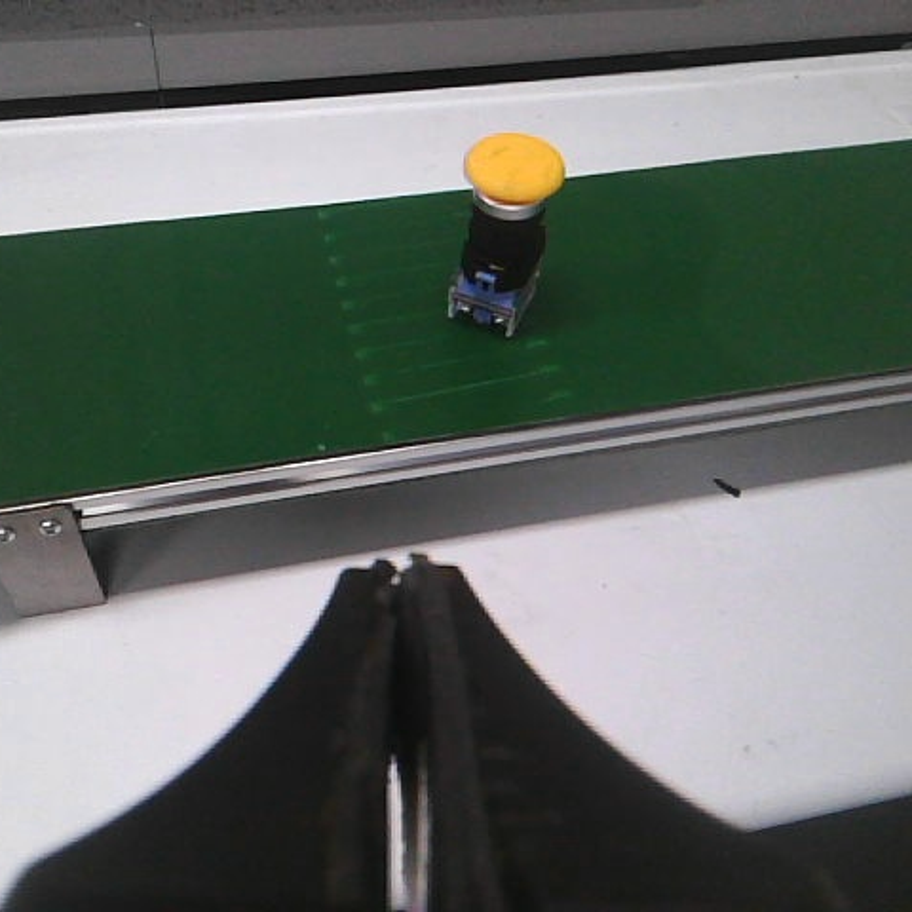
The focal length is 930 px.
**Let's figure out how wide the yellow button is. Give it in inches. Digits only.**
1.4

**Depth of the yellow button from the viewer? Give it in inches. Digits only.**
13.1

